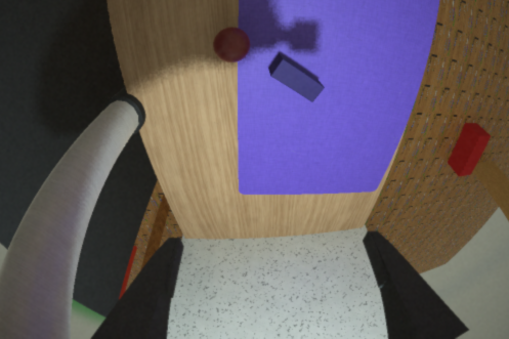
Of the block and point x=300, y=32, the fingers are closer to the block.
The ball has a depth from the camera of 29.2 cm.
Distance from the fingertips to point x=254, y=3: 34.1 cm.
Measured from the fingertips, point x=147, y=134 is 42.2 cm away.
